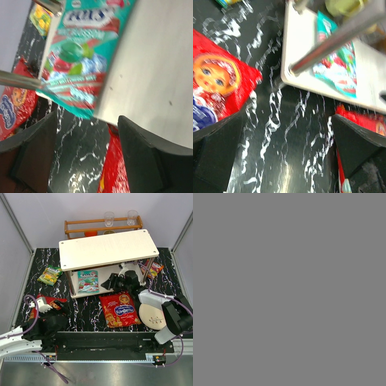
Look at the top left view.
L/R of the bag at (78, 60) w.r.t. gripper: left
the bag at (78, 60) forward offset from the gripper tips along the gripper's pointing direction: 0.10 metres
